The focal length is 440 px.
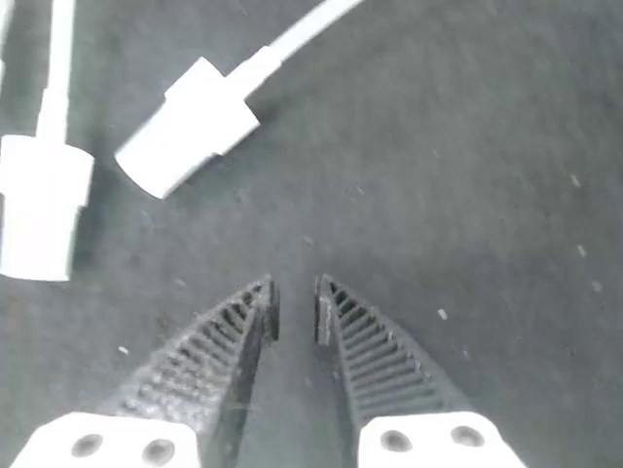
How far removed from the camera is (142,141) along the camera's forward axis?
5.47 inches

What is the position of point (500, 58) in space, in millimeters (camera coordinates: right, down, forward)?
(61, -53, 138)

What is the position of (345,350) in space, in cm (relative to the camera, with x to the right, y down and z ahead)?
(0.9, 2.7, 9.9)

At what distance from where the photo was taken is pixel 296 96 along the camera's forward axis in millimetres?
140

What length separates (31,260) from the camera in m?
0.134

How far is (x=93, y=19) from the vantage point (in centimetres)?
14.3

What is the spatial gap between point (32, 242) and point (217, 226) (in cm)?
5.5

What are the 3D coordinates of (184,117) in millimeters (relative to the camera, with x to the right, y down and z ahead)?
(-37, -35, 137)

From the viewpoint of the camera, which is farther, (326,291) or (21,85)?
(21,85)

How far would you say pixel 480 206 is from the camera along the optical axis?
13.7 cm

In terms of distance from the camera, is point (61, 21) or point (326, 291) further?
point (61, 21)

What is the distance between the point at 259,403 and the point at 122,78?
111mm

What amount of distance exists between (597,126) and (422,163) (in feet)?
0.177

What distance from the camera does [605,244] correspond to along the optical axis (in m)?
0.134

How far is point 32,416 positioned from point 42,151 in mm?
82

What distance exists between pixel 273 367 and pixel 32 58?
124mm

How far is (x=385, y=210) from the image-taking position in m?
0.139

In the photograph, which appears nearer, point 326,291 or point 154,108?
point 326,291

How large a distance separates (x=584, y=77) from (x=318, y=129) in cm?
8.4

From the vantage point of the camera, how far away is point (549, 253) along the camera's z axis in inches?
5.30

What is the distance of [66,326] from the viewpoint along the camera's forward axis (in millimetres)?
140
